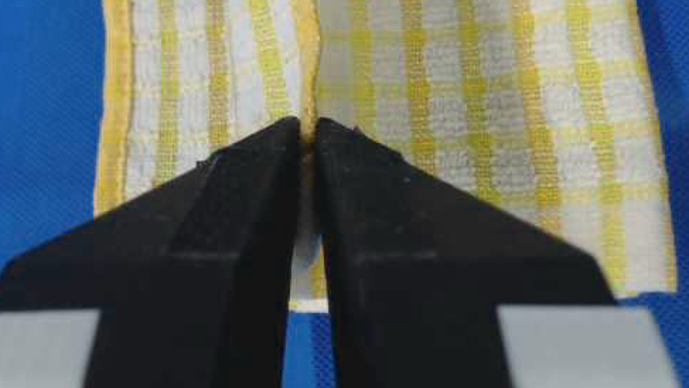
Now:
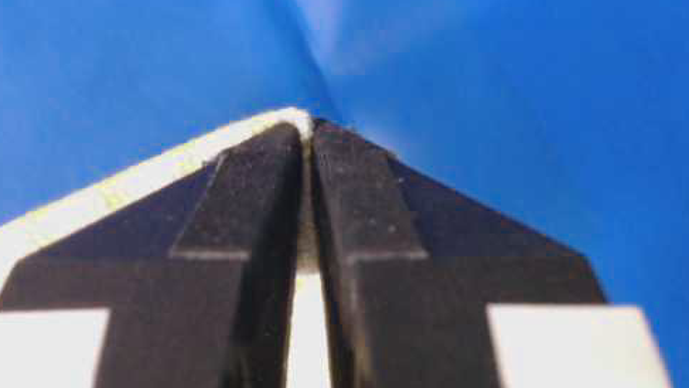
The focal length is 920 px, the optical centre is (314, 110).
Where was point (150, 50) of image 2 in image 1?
out of view
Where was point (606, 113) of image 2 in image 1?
out of view
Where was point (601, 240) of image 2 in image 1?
out of view
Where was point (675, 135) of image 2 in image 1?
out of view
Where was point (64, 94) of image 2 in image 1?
out of view
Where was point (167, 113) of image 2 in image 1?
out of view
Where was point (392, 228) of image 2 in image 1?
on the gripper
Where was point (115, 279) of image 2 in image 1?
on the gripper
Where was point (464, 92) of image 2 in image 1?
out of view
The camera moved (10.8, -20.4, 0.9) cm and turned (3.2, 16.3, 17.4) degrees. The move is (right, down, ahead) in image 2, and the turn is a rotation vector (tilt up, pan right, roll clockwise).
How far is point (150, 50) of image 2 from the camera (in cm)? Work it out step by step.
Same point in image 1: out of view, so can't triangulate
Estimated depth ~ 26.7 cm
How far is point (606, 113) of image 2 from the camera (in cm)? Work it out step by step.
Same point in image 1: out of view, so can't triangulate
Estimated depth ~ 25.7 cm
